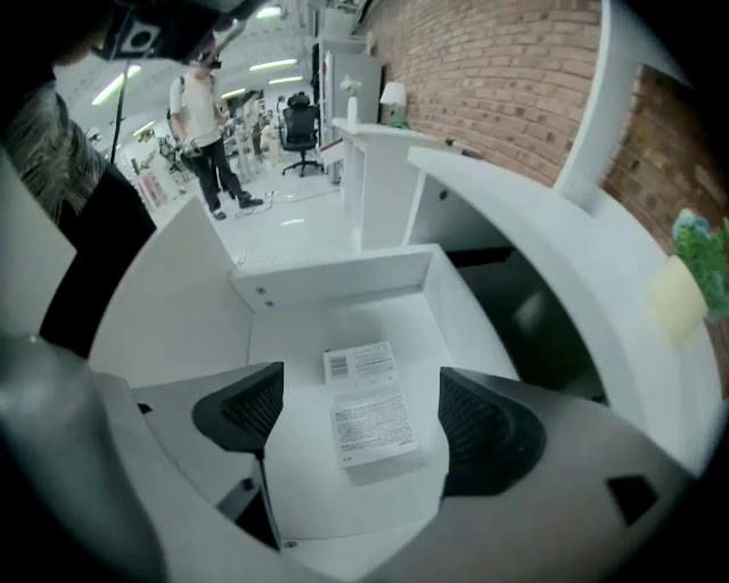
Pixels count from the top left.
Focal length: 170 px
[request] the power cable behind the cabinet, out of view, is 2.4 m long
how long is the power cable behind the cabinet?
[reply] 2.4 m
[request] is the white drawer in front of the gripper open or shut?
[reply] the drawer is open.
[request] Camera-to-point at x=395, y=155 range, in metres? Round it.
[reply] 0.60
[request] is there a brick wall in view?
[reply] yes, there's a brick wall at the upper right.
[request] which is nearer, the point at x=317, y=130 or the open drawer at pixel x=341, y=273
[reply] open drawer at pixel x=341, y=273
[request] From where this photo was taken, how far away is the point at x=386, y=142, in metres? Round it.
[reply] 0.56
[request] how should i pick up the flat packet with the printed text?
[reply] grip it gently by its long sides
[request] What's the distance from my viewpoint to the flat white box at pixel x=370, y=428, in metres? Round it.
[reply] 0.16
